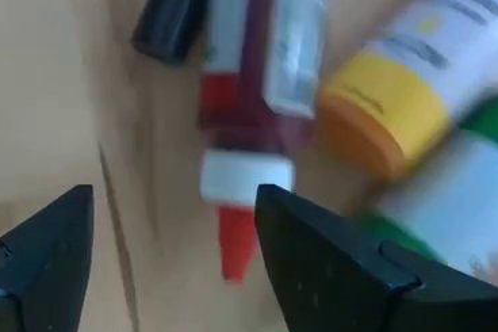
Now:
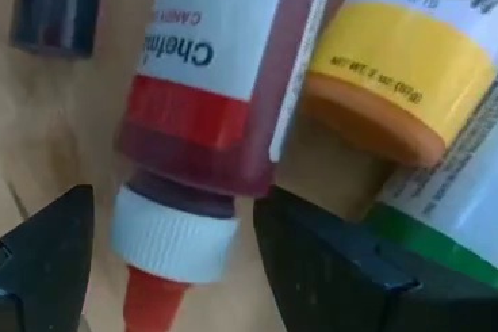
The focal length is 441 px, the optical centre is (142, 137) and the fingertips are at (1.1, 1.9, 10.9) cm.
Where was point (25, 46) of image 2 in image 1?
[140, 47]
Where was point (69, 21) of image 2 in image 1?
[174, 34]
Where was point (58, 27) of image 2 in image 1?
[167, 38]
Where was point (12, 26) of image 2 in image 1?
[135, 33]
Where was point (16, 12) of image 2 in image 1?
[139, 25]
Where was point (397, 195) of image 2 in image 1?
[380, 200]
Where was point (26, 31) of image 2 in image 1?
[144, 38]
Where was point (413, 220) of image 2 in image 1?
[388, 217]
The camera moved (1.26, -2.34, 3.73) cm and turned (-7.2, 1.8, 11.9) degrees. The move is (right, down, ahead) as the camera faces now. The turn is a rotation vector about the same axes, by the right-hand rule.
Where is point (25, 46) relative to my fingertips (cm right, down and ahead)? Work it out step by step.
Same point in image 1: (140, 47)
Lens distortion: small
Corrected for the turn = (140, 47) rotated by (7.2, -1.8, -11.9) degrees = (101, -8)
Disparity in x = 101 - 25 = 76 px
Pixels from centre = 101 - 142 = -41 px
Depth = (focal length * move right - pixels from centre * move ahead) / disparity = (441 * 1.26 - (-41) * 3.73) / 76 = (555.66 - (-152.93)) / 76 = 708.59 / 76 = 9.3 cm
Right of the camera = (x - centre x) * depth / focal length = (25 - 142) * 9.3 / 441 = -2.5 cm
Down from the camera = (y - centre y) * depth / focal length = (46 - 137) * 9.3 / 441 = -1.9 cm
Offset = (right, down, depth) - fingertips = (-2.5, -1.9, 9.3) - (1.1, 1.9, 10.9) = (-3.6, -3.8, -1.6) cm
Between the fingers? no
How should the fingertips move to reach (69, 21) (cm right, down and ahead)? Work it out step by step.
Same point in image 1: (174, 34)
Lens distortion: small
Corrected for the turn = (174, 34) rotated by (7.2, -1.8, -11.9) degrees = (133, -29)
Disparity in x = 133 - 69 = 64 px
Pixels from centre = 133 - 142 = -9 px
Depth = (focal length * move right - pixels from centre * move ahead) / disparity = (441 * 1.26 - (-9) * 3.73) / 64 = (555.66 - (-33.57)) / 64 = 589.23 / 64 = 9.2 cm
Right of the camera = (x - centre x) * depth / focal length = (69 - 142) * 9.2 / 441 = -1.5 cm
Down from the camera = (y - centre y) * depth / focal length = (21 - 137) * 9.2 / 441 = -2.4 cm
Offset = (right, down, depth) - fingertips = (-1.5, -2.4, 9.2) - (1.1, 1.9, 10.9) = (-2.6, -4.3, -1.7) cm
Between the fingers? no
